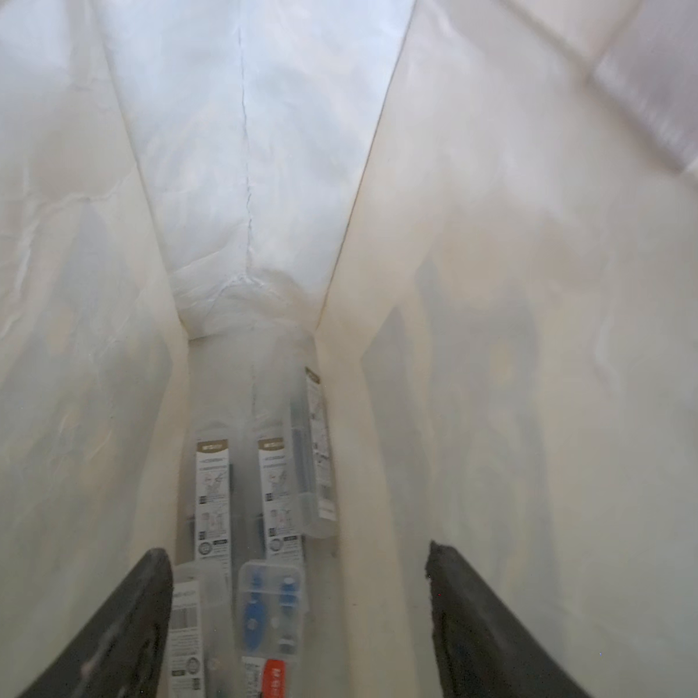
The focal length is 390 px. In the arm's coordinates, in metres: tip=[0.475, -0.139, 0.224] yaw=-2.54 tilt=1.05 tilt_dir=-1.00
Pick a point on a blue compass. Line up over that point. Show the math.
Blue compass: pixel (270, 604)
Spot straight below the gripper: (281, 603)
Offset right in the picture ≈ -0.007 m
Offset up in the picture ≈ 0.000 m
Picture right, in the arm's axes = (cos(yaw), sin(yaw)) = (cos(-2.54), sin(-2.54)) = (-0.824, -0.566)
Picture up, in the arm's axes = (-sin(yaw), cos(yaw)) = (0.566, -0.824)
Move = offset right × picture right + offset up × picture up = -0.007 × (-0.824, -0.566) + 0.000 × (0.566, -0.824) = (0.006, 0.004) m
New position = tip + move = (0.475, -0.139) + (0.006, 0.004) = (0.481, -0.135) m
Distance to move = √(0.006² + 0.004²) = 0.007 m
Lined up already (within 0.02 m)? 0.007 < 0.02, so yes
